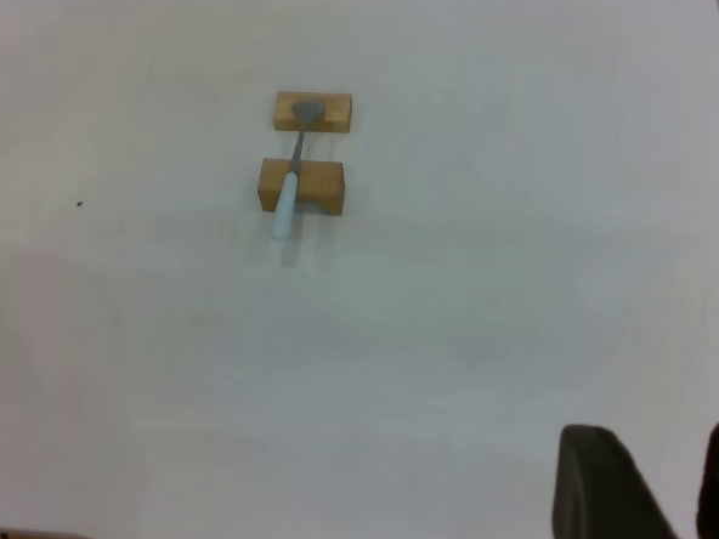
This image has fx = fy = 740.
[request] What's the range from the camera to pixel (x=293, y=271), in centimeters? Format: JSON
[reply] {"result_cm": 52.9}
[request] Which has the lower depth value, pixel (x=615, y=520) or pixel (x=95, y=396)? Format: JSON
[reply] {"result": "pixel (x=615, y=520)"}
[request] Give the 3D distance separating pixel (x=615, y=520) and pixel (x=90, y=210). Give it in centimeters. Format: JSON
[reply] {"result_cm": 52.4}
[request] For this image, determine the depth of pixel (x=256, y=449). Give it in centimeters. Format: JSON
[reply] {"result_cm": 46.5}
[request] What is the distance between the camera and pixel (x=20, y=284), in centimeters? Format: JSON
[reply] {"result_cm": 52.6}
